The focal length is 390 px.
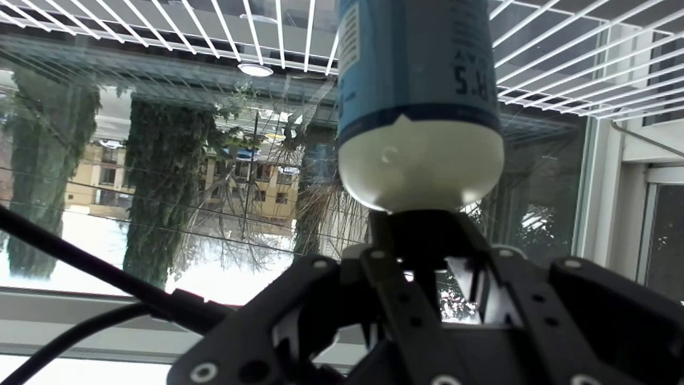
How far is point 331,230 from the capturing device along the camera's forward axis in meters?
0.540

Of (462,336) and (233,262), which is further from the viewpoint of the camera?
(233,262)

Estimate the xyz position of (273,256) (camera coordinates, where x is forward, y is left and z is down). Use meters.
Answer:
(0.531, 0.095, 0.085)

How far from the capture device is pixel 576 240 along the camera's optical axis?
562 mm

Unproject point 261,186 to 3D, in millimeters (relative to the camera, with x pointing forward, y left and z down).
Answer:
(524, 111, -10)

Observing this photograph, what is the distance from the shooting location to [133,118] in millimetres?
496

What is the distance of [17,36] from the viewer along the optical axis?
0.467 m

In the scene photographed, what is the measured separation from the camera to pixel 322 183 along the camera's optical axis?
0.535m

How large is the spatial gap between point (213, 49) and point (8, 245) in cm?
33.4

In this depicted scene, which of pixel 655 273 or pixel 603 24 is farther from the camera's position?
pixel 655 273

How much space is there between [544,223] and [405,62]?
1.709ft

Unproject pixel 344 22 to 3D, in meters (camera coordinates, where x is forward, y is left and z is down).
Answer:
(0.163, 0.000, -0.071)

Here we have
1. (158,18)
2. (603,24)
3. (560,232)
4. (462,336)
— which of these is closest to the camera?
(462,336)

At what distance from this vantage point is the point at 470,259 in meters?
0.139

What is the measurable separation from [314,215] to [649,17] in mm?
396

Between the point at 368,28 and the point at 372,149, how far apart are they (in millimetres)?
48

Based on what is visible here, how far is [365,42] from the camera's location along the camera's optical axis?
0.495 feet

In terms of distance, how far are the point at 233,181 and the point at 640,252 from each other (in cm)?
55.1

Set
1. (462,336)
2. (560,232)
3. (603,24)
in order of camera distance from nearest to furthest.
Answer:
(462,336)
(603,24)
(560,232)

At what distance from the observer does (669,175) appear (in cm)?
49.4

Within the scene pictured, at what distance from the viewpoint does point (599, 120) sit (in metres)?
0.541

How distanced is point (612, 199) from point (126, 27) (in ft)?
2.019
